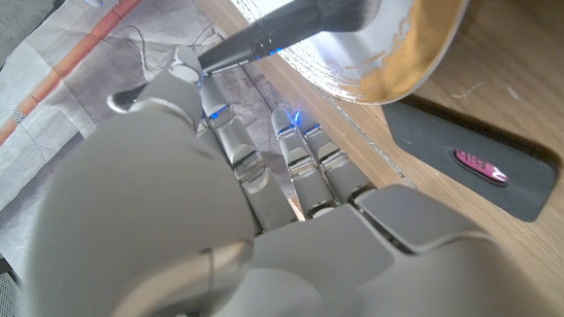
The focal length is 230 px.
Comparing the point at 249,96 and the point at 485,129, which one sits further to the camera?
the point at 249,96

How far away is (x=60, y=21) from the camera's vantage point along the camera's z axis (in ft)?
2.034

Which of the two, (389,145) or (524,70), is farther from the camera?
(389,145)

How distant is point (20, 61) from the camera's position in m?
0.623

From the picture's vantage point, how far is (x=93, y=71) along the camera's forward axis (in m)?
0.613

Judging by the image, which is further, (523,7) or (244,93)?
(244,93)

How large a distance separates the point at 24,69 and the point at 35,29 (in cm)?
10.4

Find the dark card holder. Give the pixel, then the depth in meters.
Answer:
(471, 160), 0.140 meters

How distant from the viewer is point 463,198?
0.630 feet

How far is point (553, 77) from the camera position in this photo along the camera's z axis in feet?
0.255

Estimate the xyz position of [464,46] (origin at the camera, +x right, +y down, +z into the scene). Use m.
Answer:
(0.074, -0.041, 0.095)

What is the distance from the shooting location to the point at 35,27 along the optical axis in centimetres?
63.9

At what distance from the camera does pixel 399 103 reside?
0.496 feet

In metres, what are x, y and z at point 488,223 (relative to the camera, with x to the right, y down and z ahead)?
(0.170, 0.050, 0.190)

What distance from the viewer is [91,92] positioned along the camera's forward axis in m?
0.611

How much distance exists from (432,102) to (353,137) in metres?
0.195

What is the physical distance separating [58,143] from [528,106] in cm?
86.7

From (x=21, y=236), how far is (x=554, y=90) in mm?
969
